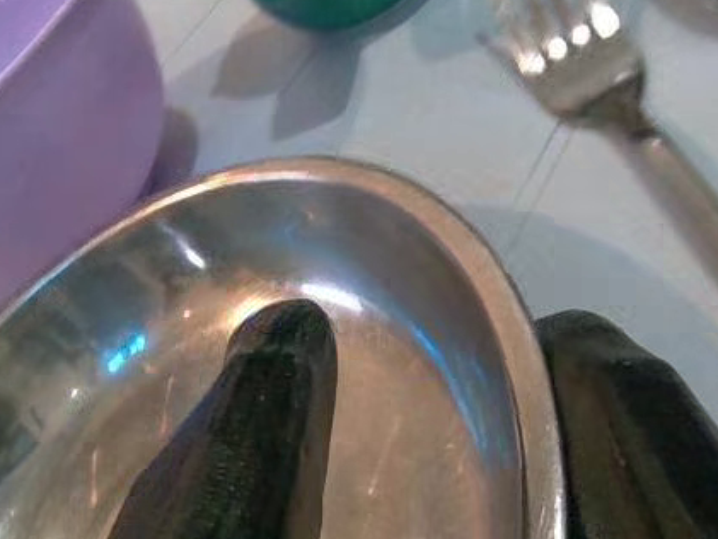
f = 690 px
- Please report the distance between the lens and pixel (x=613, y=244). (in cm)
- 13.0 centimeters
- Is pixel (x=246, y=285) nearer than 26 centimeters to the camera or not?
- yes
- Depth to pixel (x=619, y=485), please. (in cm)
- 6.5 centimeters
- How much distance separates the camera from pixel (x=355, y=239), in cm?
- 14.5 centimeters
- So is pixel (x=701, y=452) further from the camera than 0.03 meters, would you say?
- yes
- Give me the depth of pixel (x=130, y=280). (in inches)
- 7.1 inches
